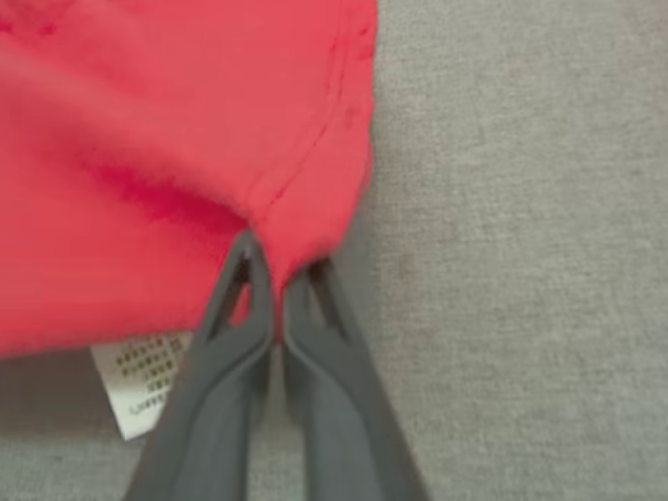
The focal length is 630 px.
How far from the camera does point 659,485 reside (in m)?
0.152

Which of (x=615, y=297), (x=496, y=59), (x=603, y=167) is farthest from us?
(x=496, y=59)

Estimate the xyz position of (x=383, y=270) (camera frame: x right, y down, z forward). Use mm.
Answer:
(15, 6, 197)

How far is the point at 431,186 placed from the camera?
0.696 feet

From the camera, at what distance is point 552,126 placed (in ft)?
0.716

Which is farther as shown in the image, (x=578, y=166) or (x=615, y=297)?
(x=578, y=166)

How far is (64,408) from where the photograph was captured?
0.192 metres

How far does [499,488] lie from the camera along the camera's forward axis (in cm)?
15.7

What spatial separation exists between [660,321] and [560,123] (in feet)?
0.258

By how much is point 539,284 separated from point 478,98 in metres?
0.083

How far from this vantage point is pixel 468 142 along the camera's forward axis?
0.725ft

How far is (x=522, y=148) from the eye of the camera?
8.47 inches

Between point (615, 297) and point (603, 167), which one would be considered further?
point (603, 167)

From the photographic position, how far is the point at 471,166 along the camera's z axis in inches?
8.44

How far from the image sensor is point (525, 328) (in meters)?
0.178

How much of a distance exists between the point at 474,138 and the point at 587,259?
60 mm

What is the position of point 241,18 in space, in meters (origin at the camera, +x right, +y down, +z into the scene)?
(-0.040, -0.100, 0.262)

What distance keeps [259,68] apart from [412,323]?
0.107m

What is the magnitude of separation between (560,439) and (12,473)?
15.5cm

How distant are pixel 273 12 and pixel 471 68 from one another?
88mm

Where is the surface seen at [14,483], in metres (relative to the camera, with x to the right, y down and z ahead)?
(-0.095, 0.069, 0.182)

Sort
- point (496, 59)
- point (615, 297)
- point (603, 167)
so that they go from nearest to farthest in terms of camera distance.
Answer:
point (615, 297), point (603, 167), point (496, 59)
